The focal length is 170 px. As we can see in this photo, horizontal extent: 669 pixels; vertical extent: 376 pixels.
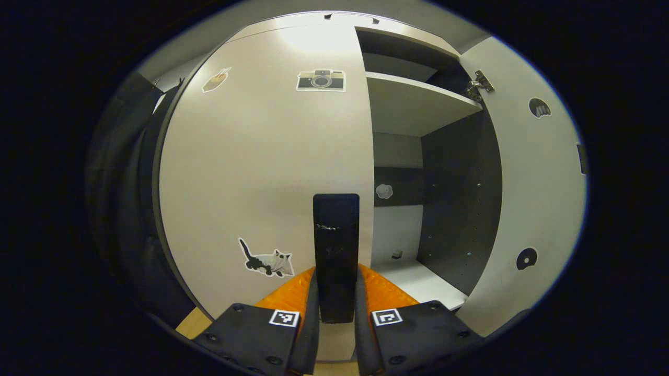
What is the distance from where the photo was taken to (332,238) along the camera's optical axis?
109 mm

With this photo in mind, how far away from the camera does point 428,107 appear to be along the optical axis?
0.245 meters

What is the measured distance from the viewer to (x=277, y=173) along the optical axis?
132 millimetres

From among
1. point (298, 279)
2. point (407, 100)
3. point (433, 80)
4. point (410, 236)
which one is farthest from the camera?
point (410, 236)

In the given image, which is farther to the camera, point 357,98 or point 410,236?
point 410,236

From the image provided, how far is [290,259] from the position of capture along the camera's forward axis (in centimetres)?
13.5

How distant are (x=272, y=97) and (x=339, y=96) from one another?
66 millimetres

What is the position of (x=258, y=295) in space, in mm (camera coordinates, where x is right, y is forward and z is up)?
(-82, 134, -130)

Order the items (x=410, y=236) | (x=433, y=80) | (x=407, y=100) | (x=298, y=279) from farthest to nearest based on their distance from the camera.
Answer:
1. (x=410, y=236)
2. (x=433, y=80)
3. (x=407, y=100)
4. (x=298, y=279)

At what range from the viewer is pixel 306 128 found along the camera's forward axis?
13.2 cm

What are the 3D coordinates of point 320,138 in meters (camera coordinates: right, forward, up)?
(-0.011, 0.133, 0.050)

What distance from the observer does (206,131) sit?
12.8cm

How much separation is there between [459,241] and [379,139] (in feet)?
1.225

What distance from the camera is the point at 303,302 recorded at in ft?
0.264

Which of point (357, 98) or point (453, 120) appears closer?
point (357, 98)

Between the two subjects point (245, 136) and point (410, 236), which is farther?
point (410, 236)

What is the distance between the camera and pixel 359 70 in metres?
0.131

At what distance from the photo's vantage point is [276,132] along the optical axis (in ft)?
0.432

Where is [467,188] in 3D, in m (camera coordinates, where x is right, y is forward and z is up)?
(0.285, 0.272, 0.006)

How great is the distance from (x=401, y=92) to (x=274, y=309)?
0.325 metres

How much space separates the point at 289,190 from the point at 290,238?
4.7 cm

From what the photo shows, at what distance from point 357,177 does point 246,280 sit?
0.164 m

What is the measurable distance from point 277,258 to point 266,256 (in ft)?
0.034
